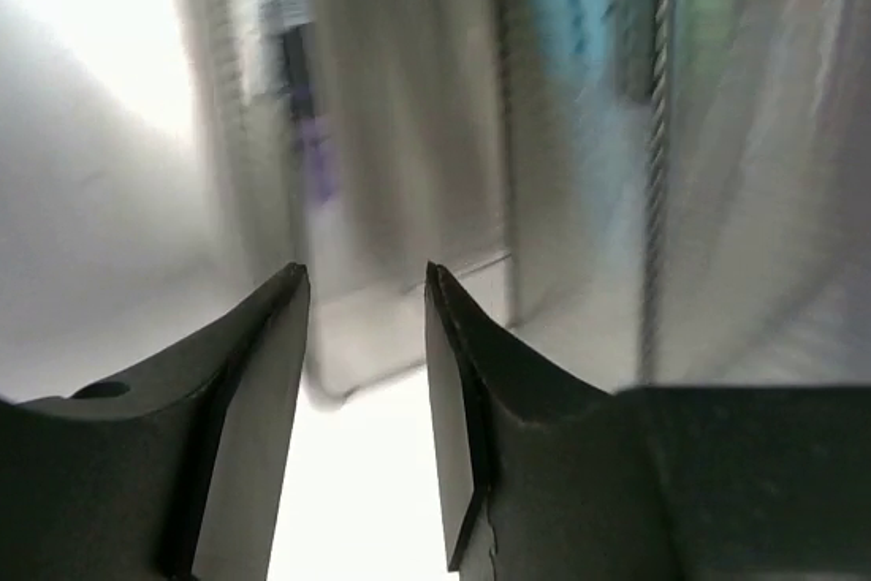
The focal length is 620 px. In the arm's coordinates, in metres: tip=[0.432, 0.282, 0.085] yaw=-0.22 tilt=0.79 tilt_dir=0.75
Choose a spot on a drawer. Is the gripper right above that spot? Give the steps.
Drawer: at (407, 138)
Where the gripper would land: (271, 213)
Offset right in the picture ~ 0.051 m
Offset up in the picture ~ 0.022 m
Picture right, in the arm's axes = (cos(yaw), sin(yaw)) = (cos(-0.22), sin(-0.22)) = (0.976, -0.218)
Picture up, in the arm's axes = (-sin(yaw), cos(yaw)) = (0.218, 0.976)
Move = offset right * picture right + offset up * picture up = 0.051 * (0.976, -0.218) + 0.022 * (0.218, 0.976) = (0.055, 0.010) m
Target = tip + move = (0.432, 0.282) + (0.055, 0.010) = (0.487, 0.292) m
Length of the move = sqrt(0.055**2 + 0.010**2) = 0.056 m
Lined up (within 0.02 m)? 0.056 >= 0.02, so no
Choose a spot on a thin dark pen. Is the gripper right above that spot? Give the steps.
Thin dark pen: at (300, 91)
Where the gripper would land: (271, 213)
Offset right in the picture ~ 0.011 m
Offset up in the picture ~ 0.039 m
Picture right, in the arm's axes = (cos(yaw), sin(yaw)) = (cos(-0.22), sin(-0.22)) = (0.976, -0.218)
Picture up, in the arm's axes = (-sin(yaw), cos(yaw)) = (0.218, 0.976)
Move = offset right * picture right + offset up * picture up = 0.011 * (0.976, -0.218) + 0.039 * (0.218, 0.976) = (0.019, 0.036) m
Target = tip + move = (0.432, 0.282) + (0.019, 0.036) = (0.451, 0.318) m
Length of the move = sqrt(0.019**2 + 0.036**2) = 0.041 m
Lined up (within 0.02 m)? 0.041 >= 0.02, so no
